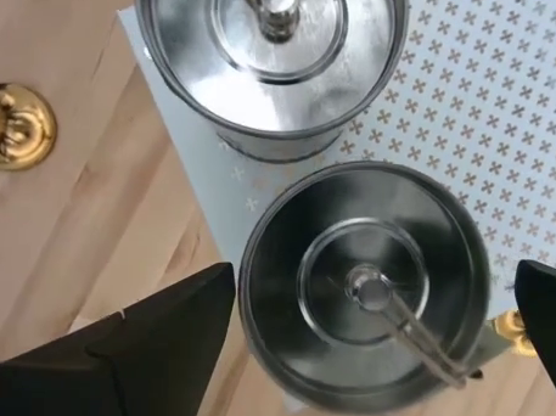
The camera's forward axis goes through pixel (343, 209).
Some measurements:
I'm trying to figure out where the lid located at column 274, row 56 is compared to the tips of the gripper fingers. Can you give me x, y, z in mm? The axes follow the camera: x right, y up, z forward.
[-30, 64, 7]
